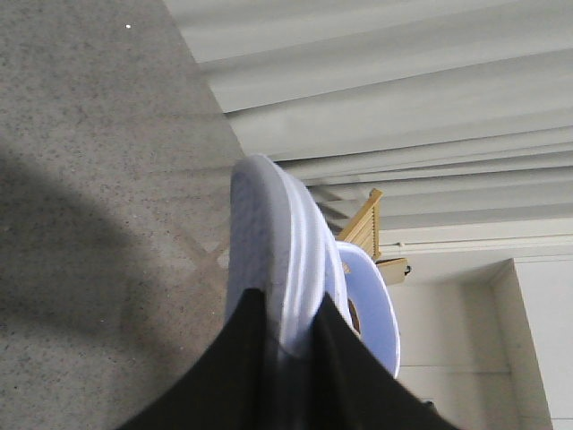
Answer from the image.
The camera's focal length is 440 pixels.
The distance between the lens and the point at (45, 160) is 32.2 centimeters.
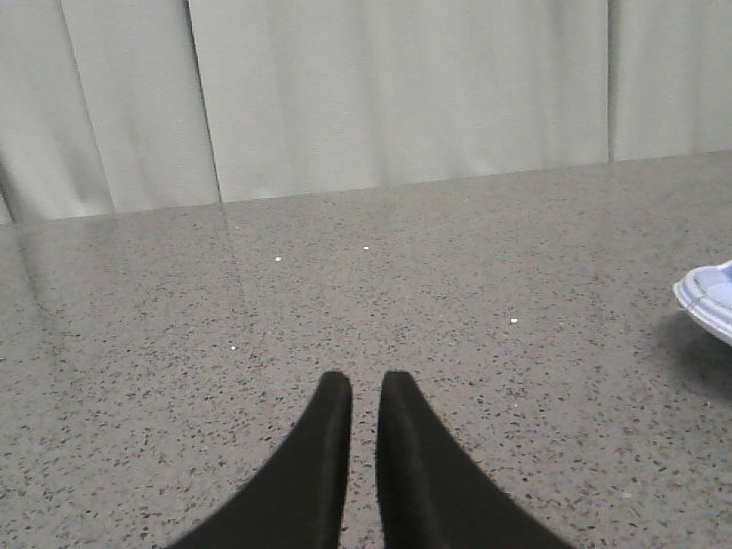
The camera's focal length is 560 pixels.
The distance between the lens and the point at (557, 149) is 63.5 centimeters.
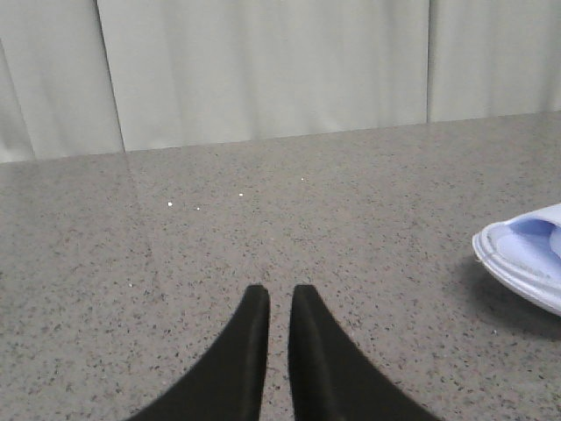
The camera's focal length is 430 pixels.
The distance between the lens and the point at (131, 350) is 25.8 centimeters.
